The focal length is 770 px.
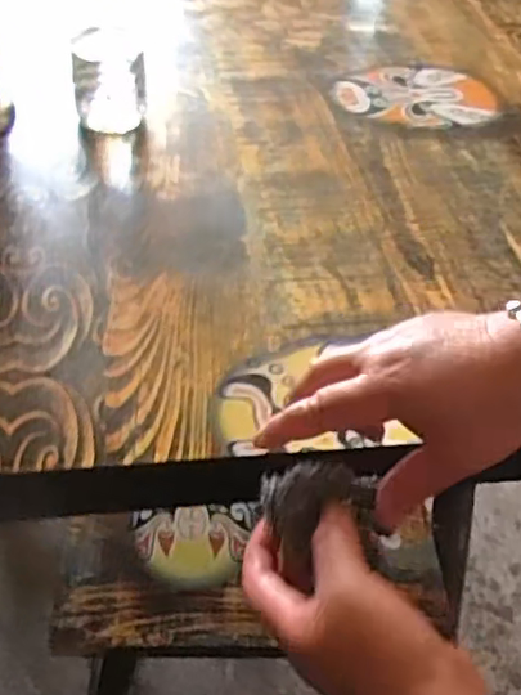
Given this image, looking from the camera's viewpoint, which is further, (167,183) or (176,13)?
(176,13)

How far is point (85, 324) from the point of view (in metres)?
0.478

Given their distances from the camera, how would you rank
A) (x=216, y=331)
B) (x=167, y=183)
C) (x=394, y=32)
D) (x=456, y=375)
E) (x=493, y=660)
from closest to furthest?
(x=456, y=375)
(x=216, y=331)
(x=167, y=183)
(x=394, y=32)
(x=493, y=660)

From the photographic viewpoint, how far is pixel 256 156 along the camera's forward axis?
63.4 centimetres

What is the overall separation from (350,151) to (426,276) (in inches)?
6.39

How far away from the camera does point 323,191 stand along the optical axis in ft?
1.979

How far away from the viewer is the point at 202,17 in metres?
0.829

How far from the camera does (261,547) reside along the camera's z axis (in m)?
0.380

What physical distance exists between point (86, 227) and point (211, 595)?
1.114 ft

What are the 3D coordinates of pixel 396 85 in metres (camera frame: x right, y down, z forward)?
(0.131, -0.253, 0.739)

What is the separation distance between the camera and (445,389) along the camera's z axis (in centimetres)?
34.5

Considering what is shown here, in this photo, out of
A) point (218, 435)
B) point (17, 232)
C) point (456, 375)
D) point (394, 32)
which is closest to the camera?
point (456, 375)

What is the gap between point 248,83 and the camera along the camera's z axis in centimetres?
72.0

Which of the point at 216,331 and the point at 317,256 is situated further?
the point at 317,256

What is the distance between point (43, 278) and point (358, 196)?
0.832 feet

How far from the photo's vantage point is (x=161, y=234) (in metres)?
0.547

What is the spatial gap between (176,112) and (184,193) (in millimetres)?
123

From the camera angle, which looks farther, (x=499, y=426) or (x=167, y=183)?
(x=167, y=183)

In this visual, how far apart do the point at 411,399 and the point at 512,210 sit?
1.028ft

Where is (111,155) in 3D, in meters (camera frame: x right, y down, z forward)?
(-0.122, -0.157, 0.613)

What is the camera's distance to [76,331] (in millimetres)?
473

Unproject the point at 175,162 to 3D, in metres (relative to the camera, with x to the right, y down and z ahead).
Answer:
(-0.069, -0.150, 0.610)

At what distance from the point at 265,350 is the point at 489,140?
1.086 ft
